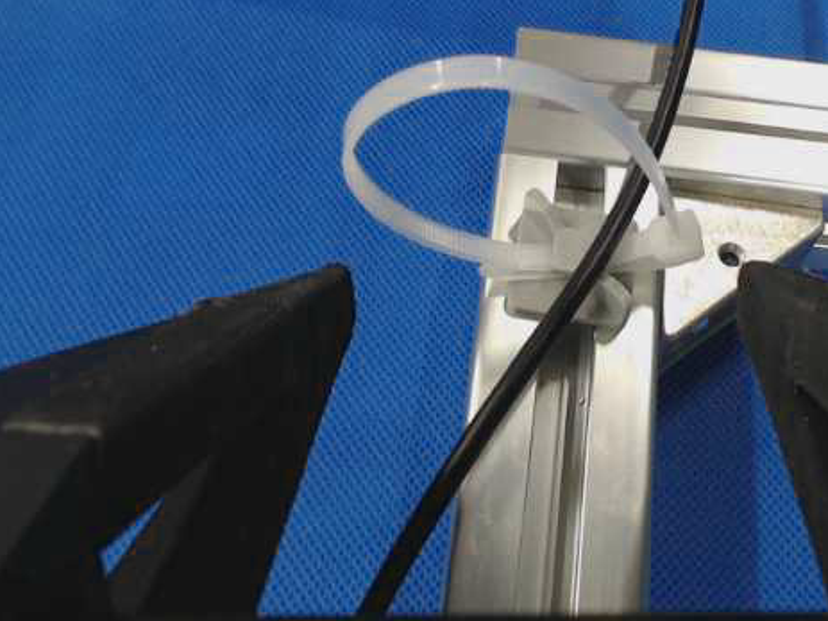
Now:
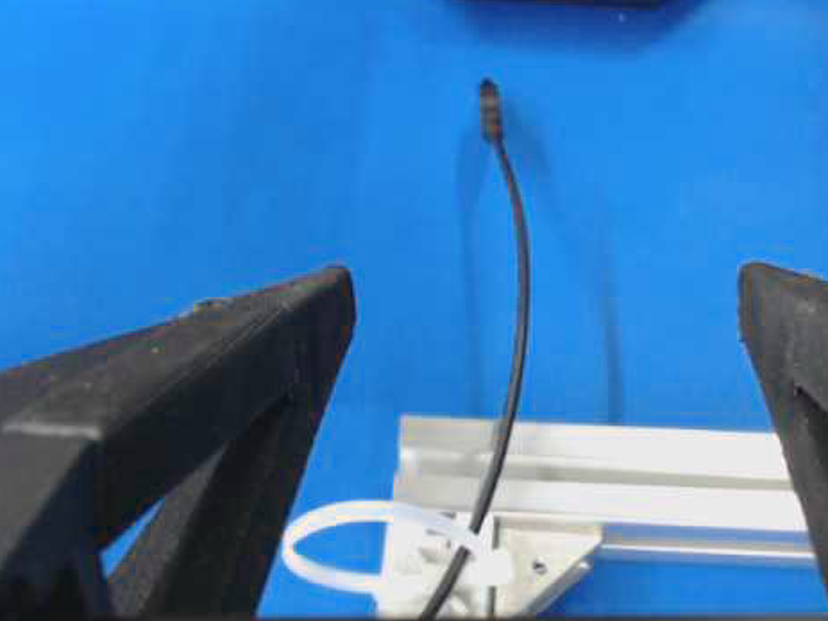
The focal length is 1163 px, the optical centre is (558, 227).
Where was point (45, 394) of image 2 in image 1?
on the gripper
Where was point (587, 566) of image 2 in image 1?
[783, 269]
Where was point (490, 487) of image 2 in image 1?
[661, 126]
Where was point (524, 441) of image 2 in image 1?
[705, 77]
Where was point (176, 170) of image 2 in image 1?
out of view
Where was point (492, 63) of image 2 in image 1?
out of view
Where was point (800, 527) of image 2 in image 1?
out of view
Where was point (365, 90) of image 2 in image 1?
out of view
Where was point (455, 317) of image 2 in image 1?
out of view
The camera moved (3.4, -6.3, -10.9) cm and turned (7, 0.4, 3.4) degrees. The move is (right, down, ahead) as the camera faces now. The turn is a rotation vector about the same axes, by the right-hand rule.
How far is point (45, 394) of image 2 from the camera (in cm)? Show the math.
Match in image 1: it moves with the camera, so can't triangulate
Depth ≈ 10.0 cm
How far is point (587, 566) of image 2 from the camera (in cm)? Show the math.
Match in image 1: (783, 269)
Lens distortion: small
With the camera's turn undone = (783, 269) rotated by (-7, -0.4, -3.4) degrees = (783, 399)
Shift in x = 783 - 587 = 196 px
Pixels from centre = 783 - 558 = 225 px
Depth = (focal length · move right - pixels from centre · move ahead) / shift = (1163 · 3.4 - 225 · (-10.9)) / 196 = (3954.2 - (-2452.5)) / 196 = 6406.7 / 196 = 32.7 cm
